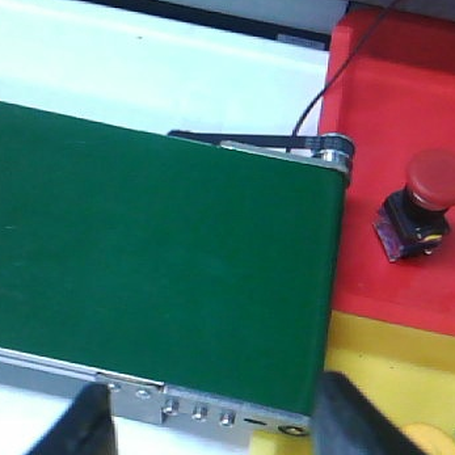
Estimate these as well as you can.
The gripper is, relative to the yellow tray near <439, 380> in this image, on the left.
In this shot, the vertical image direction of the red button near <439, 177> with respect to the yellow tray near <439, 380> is up.
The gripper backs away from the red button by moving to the left.
